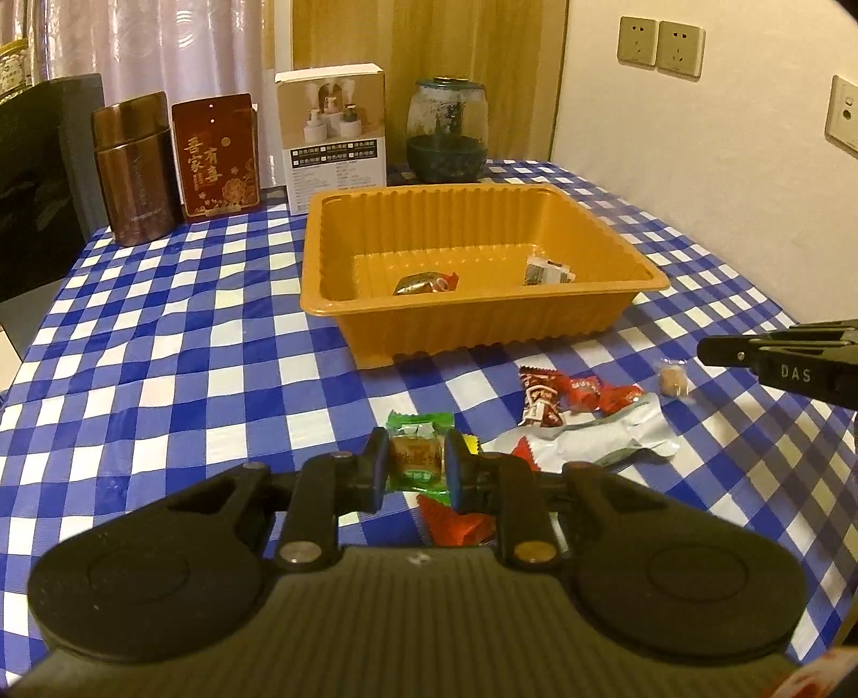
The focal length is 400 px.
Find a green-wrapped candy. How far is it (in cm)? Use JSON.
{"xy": [415, 454], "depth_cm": 13.8}
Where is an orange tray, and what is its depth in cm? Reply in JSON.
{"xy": [537, 316], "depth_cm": 27.8}
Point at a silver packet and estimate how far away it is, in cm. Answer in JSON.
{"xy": [595, 446], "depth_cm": 20.6}
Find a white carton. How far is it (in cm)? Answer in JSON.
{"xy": [334, 133], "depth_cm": 44.0}
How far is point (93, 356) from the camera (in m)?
0.264
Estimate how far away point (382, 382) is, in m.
0.272
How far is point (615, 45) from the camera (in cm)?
48.9
